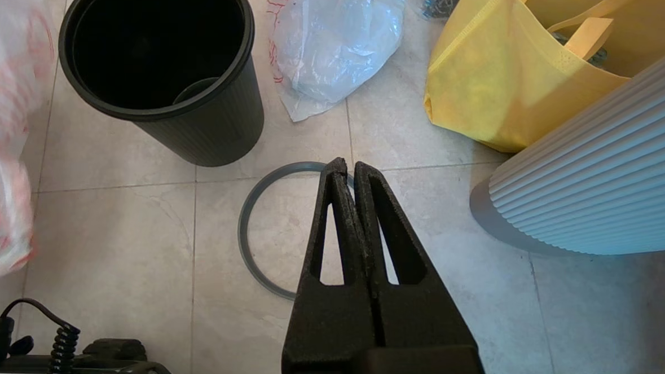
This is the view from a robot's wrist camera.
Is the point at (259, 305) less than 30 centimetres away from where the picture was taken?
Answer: no
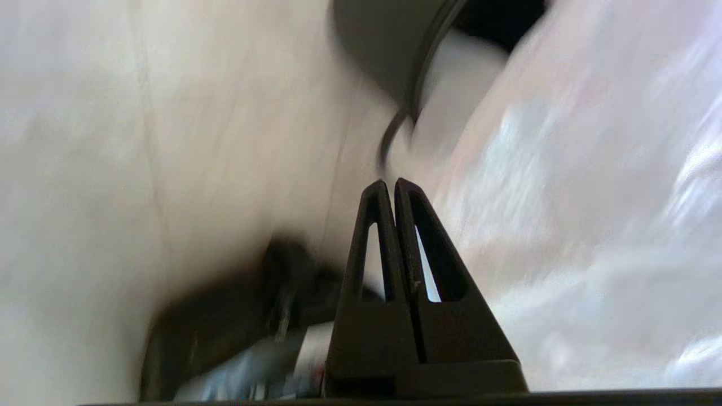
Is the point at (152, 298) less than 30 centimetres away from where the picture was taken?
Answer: no
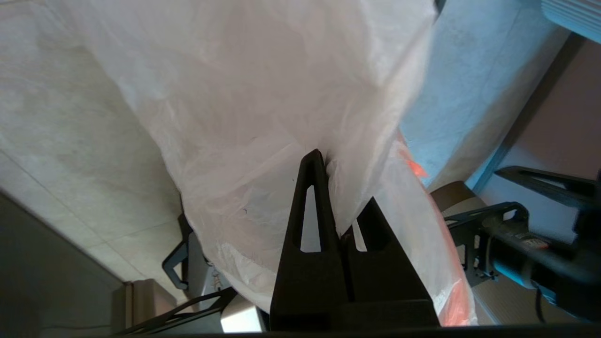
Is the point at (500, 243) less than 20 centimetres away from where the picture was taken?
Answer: no
